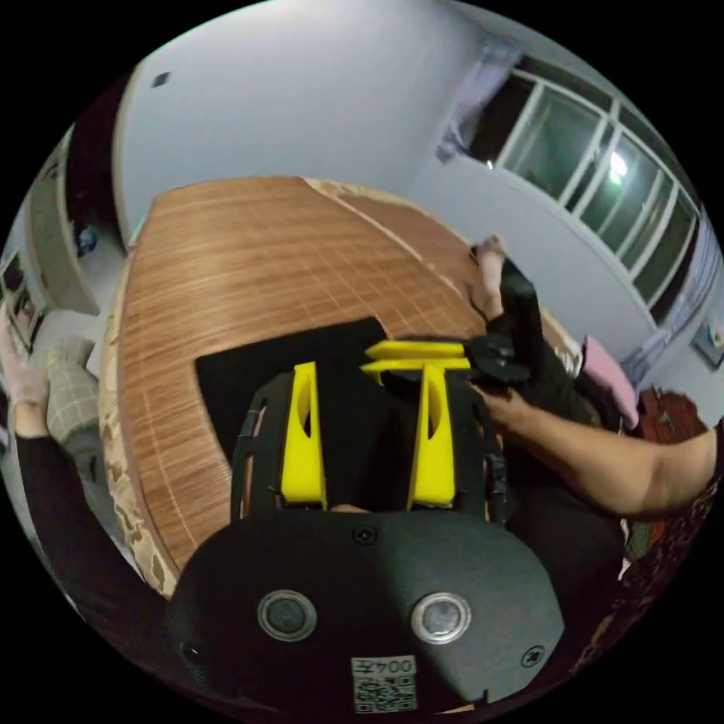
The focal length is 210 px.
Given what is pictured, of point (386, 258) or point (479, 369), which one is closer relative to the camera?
point (479, 369)

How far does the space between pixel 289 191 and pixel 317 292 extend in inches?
36.90

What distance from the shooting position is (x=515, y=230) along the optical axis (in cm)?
165.9

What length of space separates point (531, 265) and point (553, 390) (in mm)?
2186

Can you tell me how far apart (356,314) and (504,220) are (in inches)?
98.45

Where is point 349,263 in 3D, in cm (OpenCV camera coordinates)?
(-4.7, -30.7, 57.1)

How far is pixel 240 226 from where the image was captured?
1.752 feet

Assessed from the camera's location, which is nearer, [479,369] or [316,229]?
[479,369]

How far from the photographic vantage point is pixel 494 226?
5.945 feet

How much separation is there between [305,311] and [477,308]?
0.620 metres

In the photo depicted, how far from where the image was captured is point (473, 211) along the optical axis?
1.897 meters

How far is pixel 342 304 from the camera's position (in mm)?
462

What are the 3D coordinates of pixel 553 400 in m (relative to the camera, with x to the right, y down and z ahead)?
(0.442, 0.071, 0.382)

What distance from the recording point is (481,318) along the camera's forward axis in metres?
0.661

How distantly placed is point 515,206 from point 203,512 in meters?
2.976

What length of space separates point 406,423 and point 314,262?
1.556 feet

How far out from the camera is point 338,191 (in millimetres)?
1079

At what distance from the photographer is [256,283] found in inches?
16.30

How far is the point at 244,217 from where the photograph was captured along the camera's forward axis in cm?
57.7

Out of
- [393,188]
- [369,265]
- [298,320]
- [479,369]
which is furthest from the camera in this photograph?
[393,188]

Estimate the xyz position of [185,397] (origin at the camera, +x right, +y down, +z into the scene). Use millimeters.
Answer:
(-264, 40, 243)

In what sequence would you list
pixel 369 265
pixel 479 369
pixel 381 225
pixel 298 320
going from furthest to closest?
pixel 381 225
pixel 369 265
pixel 298 320
pixel 479 369

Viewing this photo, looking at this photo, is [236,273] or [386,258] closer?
[236,273]
